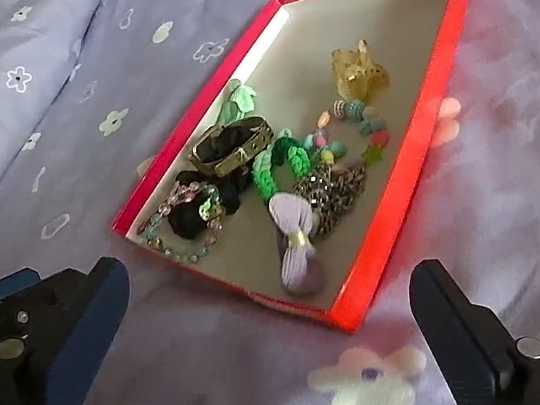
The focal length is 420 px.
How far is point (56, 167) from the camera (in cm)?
49.0
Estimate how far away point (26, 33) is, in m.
0.627
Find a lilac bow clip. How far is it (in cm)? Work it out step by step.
Pixel: (292, 215)
Endpoints: (288, 193), (307, 295)
Apparent span = √((307 − 288)² + (295 − 193)²) = 104 px
True span ≈ 5.0 cm
Depth = focal length × true span / apparent span = 420 × 5.0 / 104 = 20.2 cm
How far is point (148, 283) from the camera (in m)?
0.274
